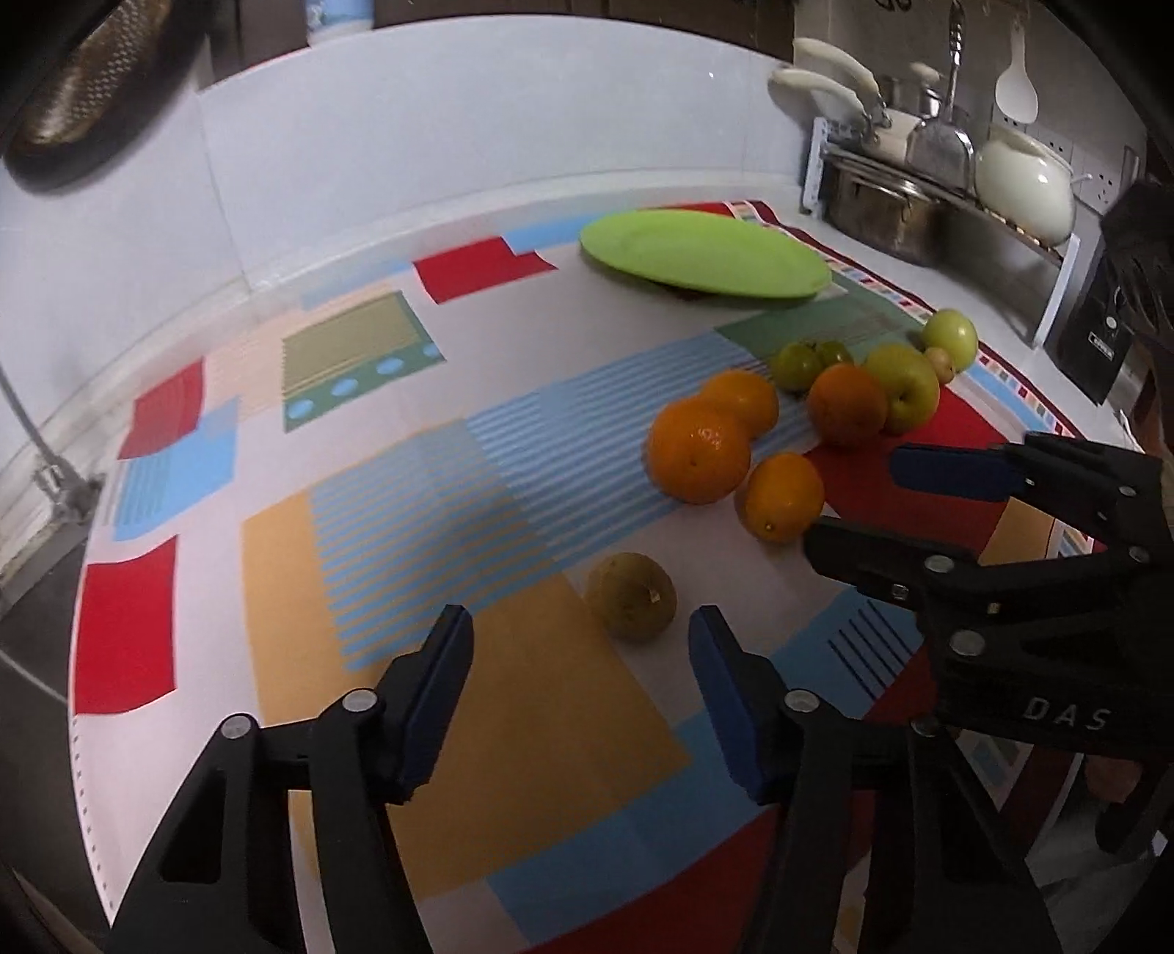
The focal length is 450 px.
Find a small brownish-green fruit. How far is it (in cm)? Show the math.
Position in the image: (629, 594)
Opposite edges: (603, 559), (660, 632)
Apparent size = √((660 - 603)² + (632 - 559)²) = 93 px
Physical size ≈ 2.9 cm
Depth = focal length · physical size / apparent size = 450 · 2.9 / 93 = 14.0 cm
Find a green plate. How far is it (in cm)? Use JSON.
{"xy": [674, 246], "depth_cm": 36.2}
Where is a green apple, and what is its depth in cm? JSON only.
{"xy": [902, 372], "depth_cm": 17.8}
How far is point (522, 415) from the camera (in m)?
0.22
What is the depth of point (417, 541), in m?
0.17
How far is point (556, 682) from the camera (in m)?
0.13
